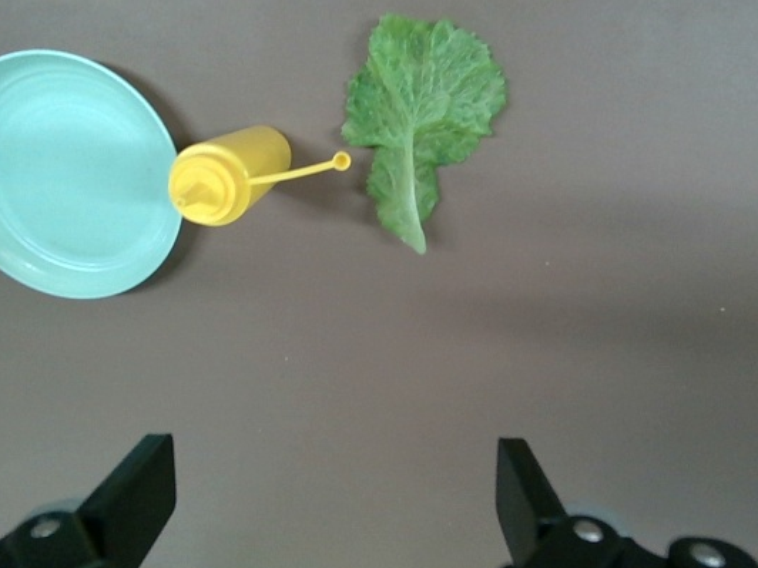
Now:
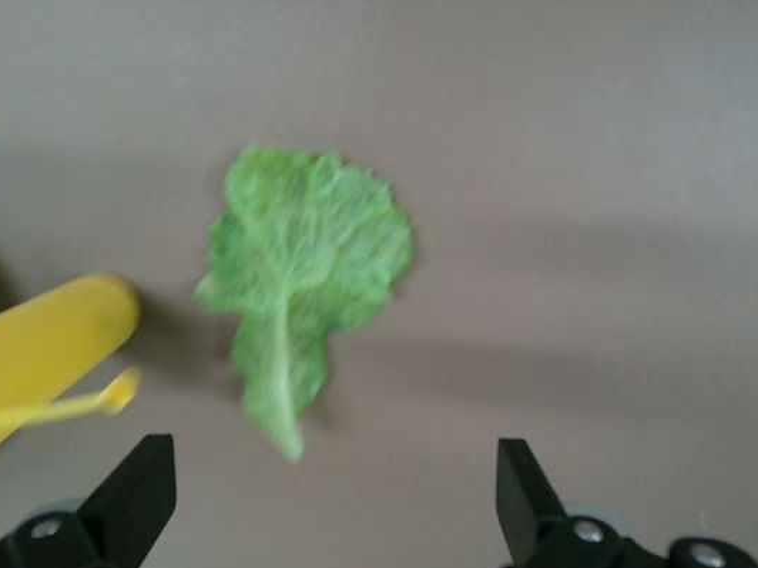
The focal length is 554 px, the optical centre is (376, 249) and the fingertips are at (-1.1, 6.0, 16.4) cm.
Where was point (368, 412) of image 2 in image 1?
[469, 226]
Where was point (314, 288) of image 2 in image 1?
[433, 126]
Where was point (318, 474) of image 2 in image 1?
[431, 275]
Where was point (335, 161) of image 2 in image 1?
[449, 26]
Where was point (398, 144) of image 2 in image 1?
[495, 13]
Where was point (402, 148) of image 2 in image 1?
[498, 16]
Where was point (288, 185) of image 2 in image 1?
[410, 48]
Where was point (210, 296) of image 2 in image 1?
[350, 137]
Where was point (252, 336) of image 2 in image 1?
[386, 164]
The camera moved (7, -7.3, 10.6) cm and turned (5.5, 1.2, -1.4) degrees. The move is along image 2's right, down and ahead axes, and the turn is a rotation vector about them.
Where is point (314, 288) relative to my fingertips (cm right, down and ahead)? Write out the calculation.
Match in image 1: (433, 126)
Lens distortion: small
With the camera's turn undone = (433, 126) rotated by (-5.5, -1.2, 1.4) degrees = (423, 182)
Disparity in x = 423 - 314 = 109 px
Pixels from centre = 423 - 376 = 47 px
Depth = (focal length · move right - pixels from centre · move ahead) / disparity = (554 · 7 - 47 · 10.6) / 109 = (3878 - 498.2) / 109 = 3379.8 / 109 = 31.0 cm
Right of the camera = (x - centre x) · depth / focal length = (314 - 376) · 31.0 / 554 = -3.5 cm
Down from the camera = (y - centre y) · depth / focal length = (288 - 249) · 31.0 / 554 = 2.2 cm
Offset = (right, down, depth) - fingertips = (-3.5, 2.2, 31.0) - (-1.1, 6.0, 16.4) = (-2.4, -3.8, 14.6) cm
Is that point where the fingertips would close? no
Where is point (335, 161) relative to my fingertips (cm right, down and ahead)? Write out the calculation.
Match in image 1: (449, 26)
Lens distortion: small
With the camera's turn undone = (449, 26) rotated by (-5.5, -1.2, 1.4) degrees = (440, 88)
Disparity in x = 440 - 335 = 105 px
Pixels from centre = 440 - 376 = 64 px
Depth = (focal length · move right - pixels from centre · move ahead) / disparity = (554 · 7 - 64 · 10.6) / 105 = (3878 - 678.4) / 105 = 3199.6 / 105 = 30.5 cm
Right of the camera = (x - centre x) · depth / focal length = (335 - 376) · 30.5 / 554 = -2.3 cm
Down from the camera = (y - centre y) · depth / focal length = (161 - 249) · 30.5 / 554 = -4.8 cm
Offset = (right, down, depth) - fingertips = (-2.3, -4.8, 30.5) - (-1.1, 6.0, 16.4) = (-1.2, -10.8, 14.1) cm
Is that point where the fingertips would close? no
